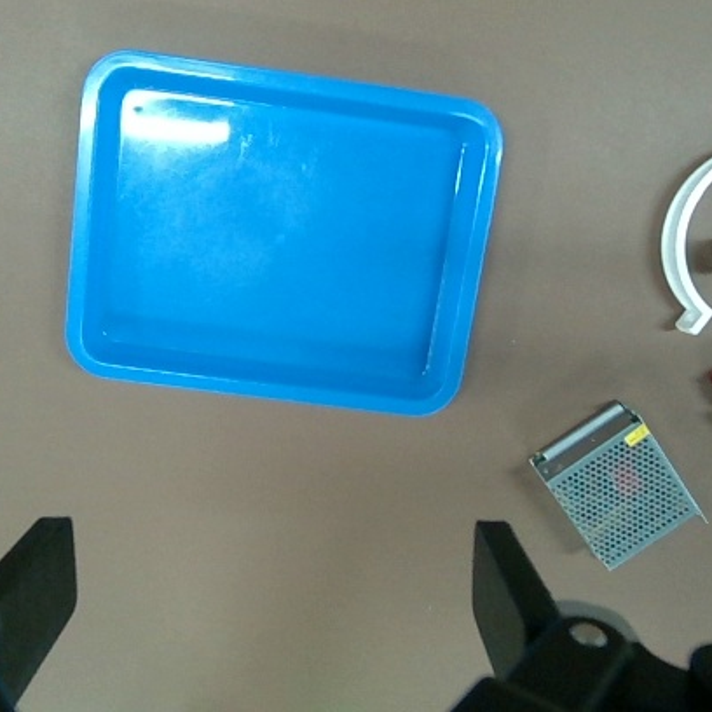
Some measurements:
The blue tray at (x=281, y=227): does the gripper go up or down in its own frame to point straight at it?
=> The gripper should go up.
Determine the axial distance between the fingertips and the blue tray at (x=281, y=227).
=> Around 42.2 cm forward.
